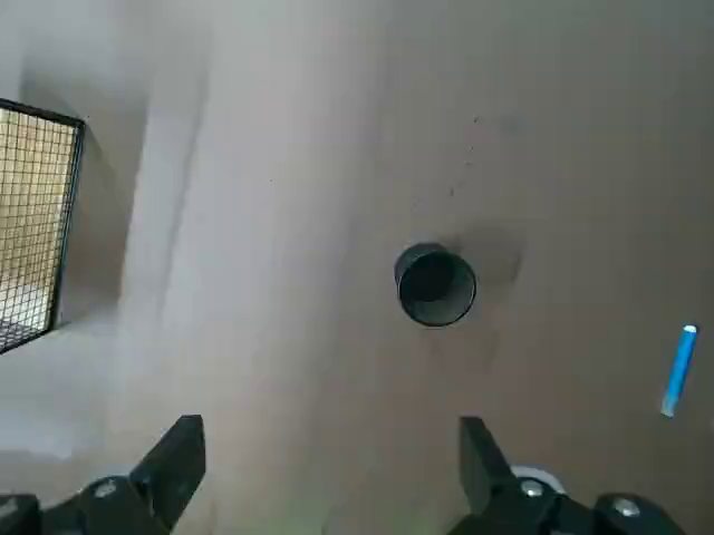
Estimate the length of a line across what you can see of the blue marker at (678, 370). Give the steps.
True span ≈ 13.7 cm
Opposite edges: (666, 415), (692, 325)
Apparent span = √((692 - 666)² + (415 - 325)²) = 94 px
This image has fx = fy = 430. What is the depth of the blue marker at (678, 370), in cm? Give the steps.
Depth = focal length · true span / apparent span = 430 · 13.7 / 94 = 62.7 cm
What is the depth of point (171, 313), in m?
0.605
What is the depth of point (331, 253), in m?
0.587
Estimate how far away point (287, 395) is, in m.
0.625
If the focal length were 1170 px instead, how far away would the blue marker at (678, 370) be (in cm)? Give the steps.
Depth = focal length · true span / apparent span = 1170 · 13.7 / 94 = 170.5 cm
